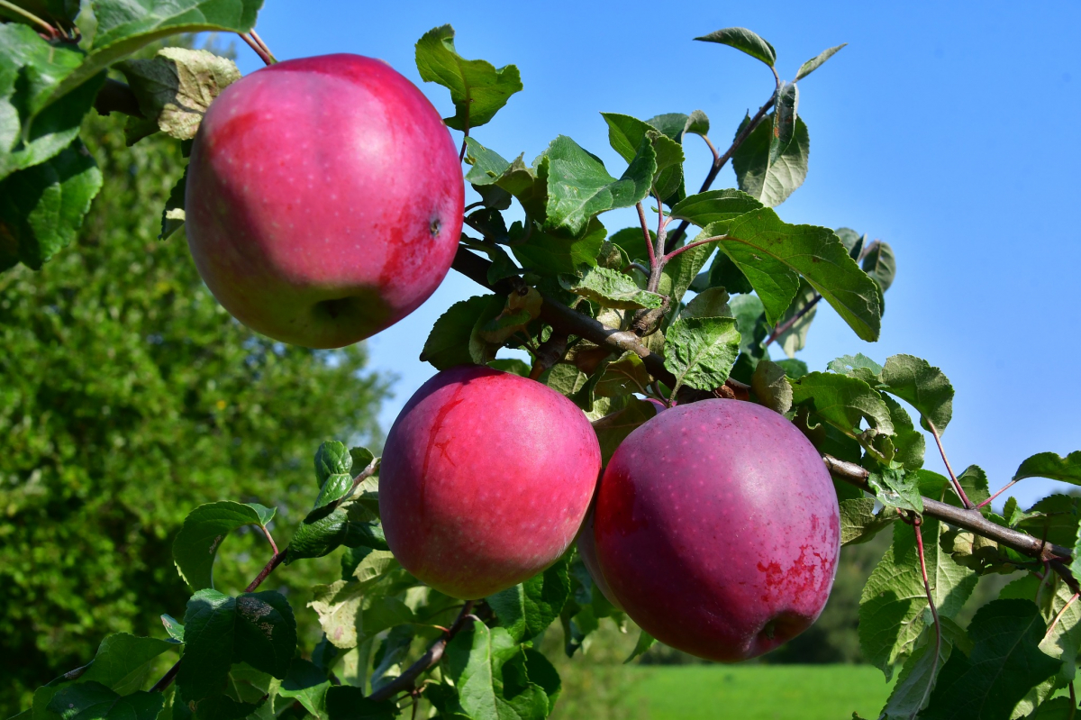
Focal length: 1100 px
Where along the depth axis is the apple @ (x=323, y=199), counting from the camera, in cm? Digits only.

27.0

Jaw opening for the green leaf @ (x=796, y=258), in cm? Digits only.

3.5

is the apple @ (x=323, y=199) thinner than 3 centimeters across

No.

Which of these is closer to the viewer: the green leaf @ (x=796, y=258) or the apple cluster?

apple cluster

What is the distance between the branch @ (x=961, y=518) and the apple @ (x=323, y=199), measured point to point, in cm? Digits only.

22.8

